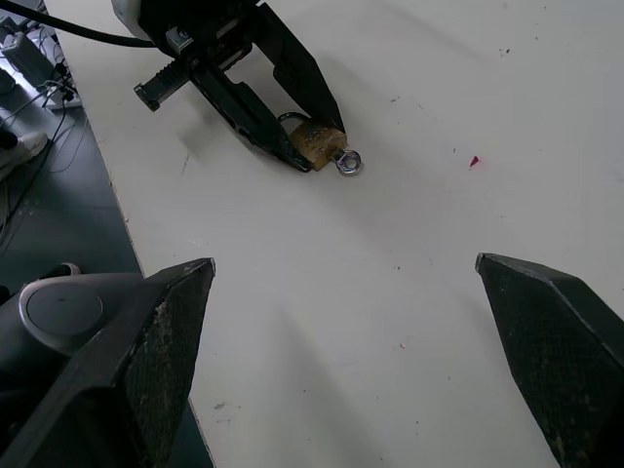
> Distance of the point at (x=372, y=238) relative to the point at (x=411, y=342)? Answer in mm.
49 millimetres
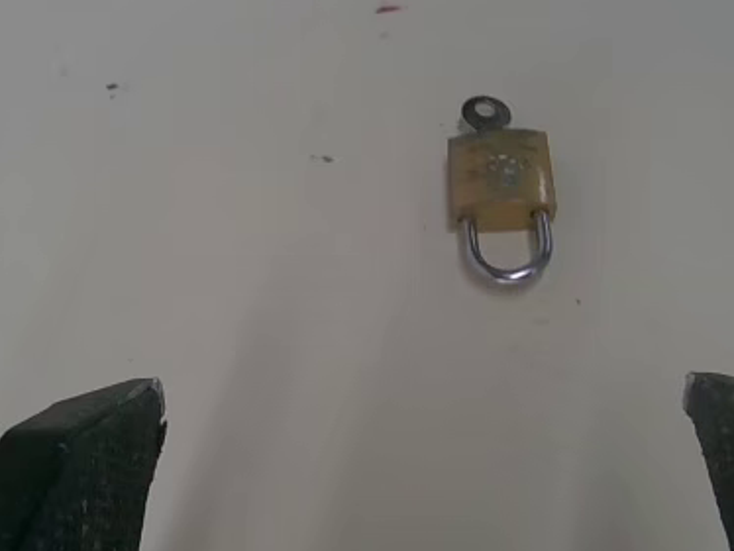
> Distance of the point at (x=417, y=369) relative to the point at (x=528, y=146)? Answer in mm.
59 millimetres
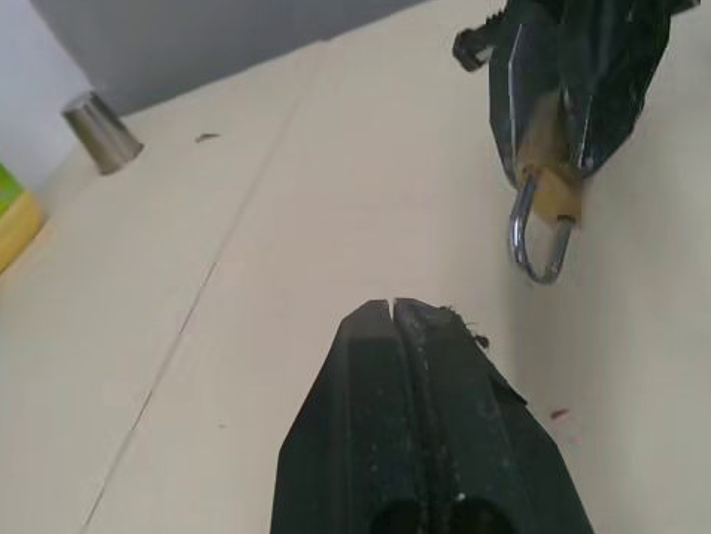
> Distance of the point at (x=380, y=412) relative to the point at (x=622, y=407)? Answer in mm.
162 millimetres
